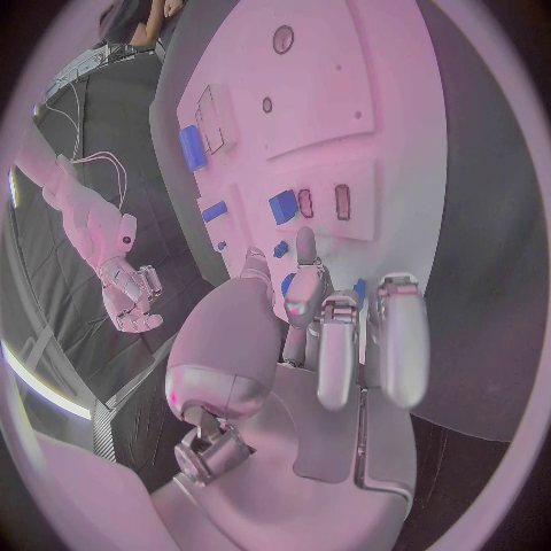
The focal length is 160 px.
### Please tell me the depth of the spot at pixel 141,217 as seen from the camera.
It's about 75.7 centimeters away.

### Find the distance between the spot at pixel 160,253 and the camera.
90.8 centimeters, roughly.

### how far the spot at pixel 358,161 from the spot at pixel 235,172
I'd say 16.4 centimeters.

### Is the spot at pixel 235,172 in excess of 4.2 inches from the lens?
Yes

